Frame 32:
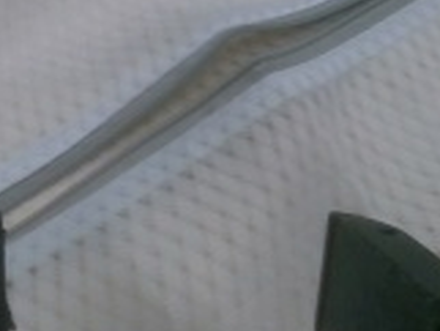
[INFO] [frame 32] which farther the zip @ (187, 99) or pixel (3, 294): The zip @ (187, 99).
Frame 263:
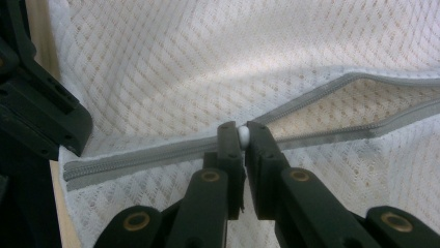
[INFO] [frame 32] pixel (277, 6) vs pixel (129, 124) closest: Pixel (129, 124).
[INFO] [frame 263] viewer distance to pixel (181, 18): 13.1 cm.
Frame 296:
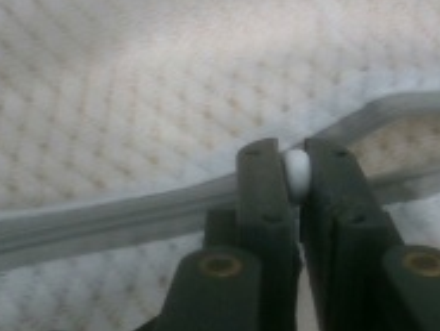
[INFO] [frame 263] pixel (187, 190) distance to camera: 6.1 cm.
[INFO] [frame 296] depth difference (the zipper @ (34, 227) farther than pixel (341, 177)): 3.5 cm.
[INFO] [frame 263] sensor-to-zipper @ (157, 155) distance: 9.2 cm.
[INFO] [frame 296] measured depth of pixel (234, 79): 12.7 cm.
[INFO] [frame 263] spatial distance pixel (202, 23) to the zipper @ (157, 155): 8.3 cm.
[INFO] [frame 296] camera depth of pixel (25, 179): 12.2 cm.
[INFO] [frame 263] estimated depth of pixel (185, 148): 9.6 cm.
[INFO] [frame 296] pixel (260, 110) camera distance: 12.6 cm.
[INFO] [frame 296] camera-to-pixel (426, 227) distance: 10.6 cm.
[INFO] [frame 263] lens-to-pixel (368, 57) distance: 12.8 cm.
